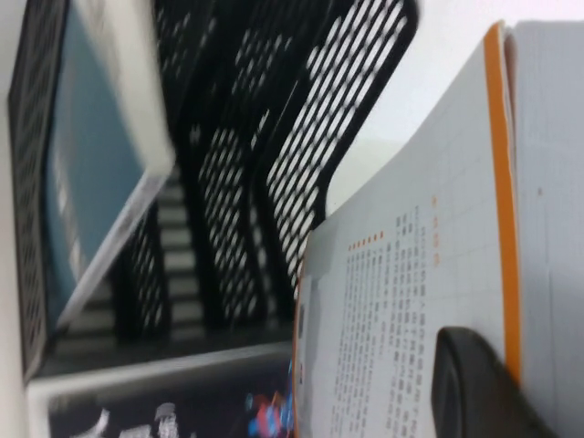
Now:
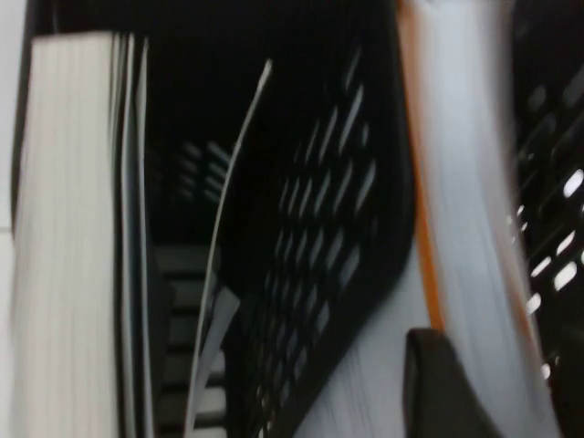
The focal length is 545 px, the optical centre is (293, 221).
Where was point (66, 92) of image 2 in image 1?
out of view
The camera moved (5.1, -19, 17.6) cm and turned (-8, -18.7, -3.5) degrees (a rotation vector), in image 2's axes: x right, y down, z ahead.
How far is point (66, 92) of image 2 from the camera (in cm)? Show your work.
In image 1: out of view, so can't triangulate
Estimated depth ≈ 11.2 cm
